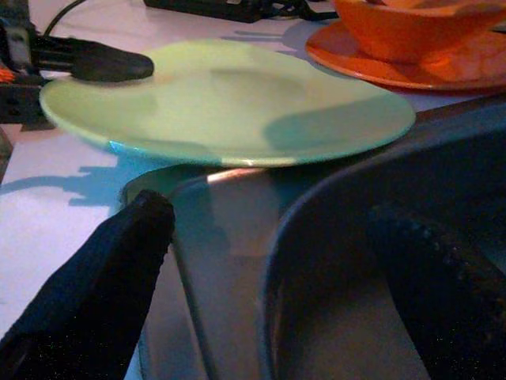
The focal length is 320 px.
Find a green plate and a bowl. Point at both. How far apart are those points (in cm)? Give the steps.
Green plate: at (227, 103), depth ≈ 23.4 cm
Bowl: at (445, 25), depth ≈ 25.0 cm
Difference across the image ≈ 18.5 cm
Depth difference = 25.0 - 23.4 = 1.6 cm
Straight-line distance = √(difference across the image² + depth difference²) = √(18.5² + 1.6²) = 18.6 cm
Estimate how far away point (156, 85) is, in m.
0.239
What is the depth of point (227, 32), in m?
0.450
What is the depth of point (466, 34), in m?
0.263
